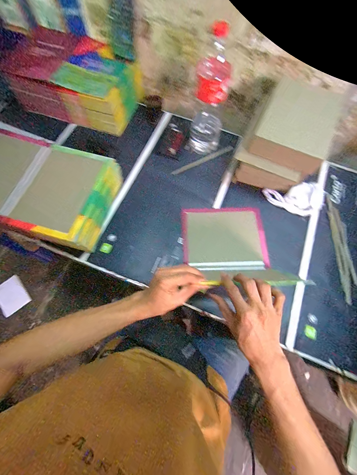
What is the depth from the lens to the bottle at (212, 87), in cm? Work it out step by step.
Opposite edges: (221, 20), (202, 154)
Physical span across the view ≈ 36.6 cm
Span in pixels = √((221 - 202)² + (154 - 20)²) = 135 px
Focal length ≈ 210 px
Distance from the camera = focal length × physical span / span in pixels = 210 × 36.6 / 135 = 56.9 cm
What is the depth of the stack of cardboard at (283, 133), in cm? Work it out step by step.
Opposite edges: (302, 81), (268, 188)
Physical span across the view ≈ 30.2 cm
Span in pixels = √((302 - 268)² + (188 - 81)²) = 112 px
Distance from the camera = focal length × physical span / span in pixels = 210 × 30.2 / 112 = 56.6 cm
